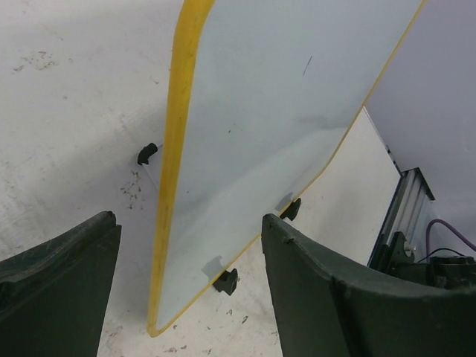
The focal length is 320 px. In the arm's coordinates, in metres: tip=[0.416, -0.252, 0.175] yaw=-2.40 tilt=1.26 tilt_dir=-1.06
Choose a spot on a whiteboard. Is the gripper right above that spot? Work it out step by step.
Whiteboard: pixel (278, 63)
Spot straight below the gripper: (179, 221)
Offset right in the image ≈ 0.017 m
Offset up in the image ≈ 0.066 m
Image right, in the arm's axes = (cos(yaw), sin(yaw)) = (cos(-2.40), sin(-2.40)) = (-0.737, -0.675)
Image up, in the arm's axes = (-sin(yaw), cos(yaw)) = (0.675, -0.737)
Move = offset right * image right + offset up * image up = 0.017 * (-0.737, -0.675) + 0.066 * (0.675, -0.737) = (0.032, -0.060) m
Goal = tip + move = (0.416, -0.252) + (0.032, -0.060) = (0.448, -0.312) m
Distance to move = sqrt(0.032^2 + (-0.060)^2) = 0.068 m
Lined up (within 0.02 m)? 0.068 >= 0.02, so no
